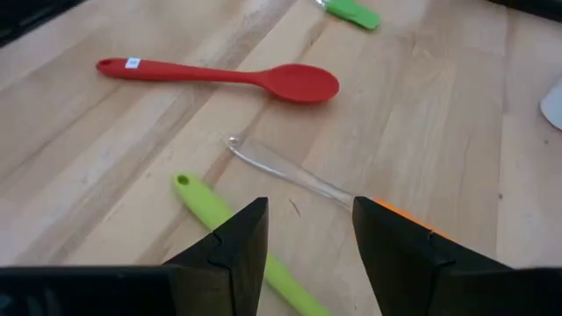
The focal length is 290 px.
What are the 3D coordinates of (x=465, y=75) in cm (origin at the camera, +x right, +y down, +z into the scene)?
(18.4, -8.4, 28.2)

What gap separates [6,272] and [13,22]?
0.34 meters

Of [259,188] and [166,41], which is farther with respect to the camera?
[166,41]

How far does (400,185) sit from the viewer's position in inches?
8.07

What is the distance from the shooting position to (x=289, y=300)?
0.500ft

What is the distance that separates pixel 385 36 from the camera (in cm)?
30.5

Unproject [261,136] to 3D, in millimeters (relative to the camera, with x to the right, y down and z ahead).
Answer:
(-16, -17, 218)

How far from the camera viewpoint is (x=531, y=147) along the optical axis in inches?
9.31

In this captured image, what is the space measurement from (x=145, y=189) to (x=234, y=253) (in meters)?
0.15

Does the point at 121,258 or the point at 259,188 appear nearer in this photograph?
the point at 121,258

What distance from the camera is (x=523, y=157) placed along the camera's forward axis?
230mm

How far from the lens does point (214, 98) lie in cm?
23.5

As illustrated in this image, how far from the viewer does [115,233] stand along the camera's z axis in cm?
16.8

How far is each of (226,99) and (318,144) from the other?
85mm

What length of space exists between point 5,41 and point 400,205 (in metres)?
0.36

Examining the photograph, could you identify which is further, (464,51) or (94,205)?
(464,51)

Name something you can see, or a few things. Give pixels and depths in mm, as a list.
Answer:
- orange spatula [290,175]: 201 mm
- red spoon [219,75]: 236 mm

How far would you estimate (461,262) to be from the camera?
58 mm
